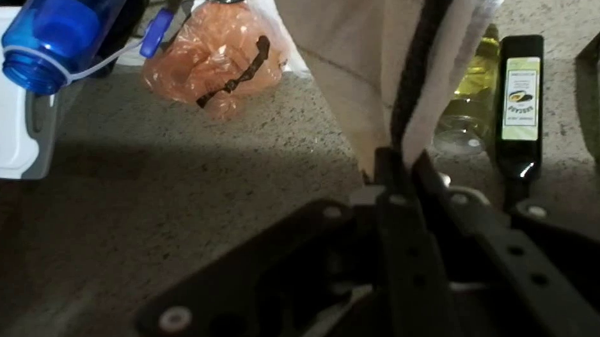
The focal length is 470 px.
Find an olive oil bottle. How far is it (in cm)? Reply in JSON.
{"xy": [465, 121], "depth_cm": 60.3}
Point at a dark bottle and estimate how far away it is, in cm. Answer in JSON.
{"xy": [519, 100], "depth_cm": 61.6}
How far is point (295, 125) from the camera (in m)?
0.794
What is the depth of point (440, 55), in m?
0.146
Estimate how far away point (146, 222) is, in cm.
79.5
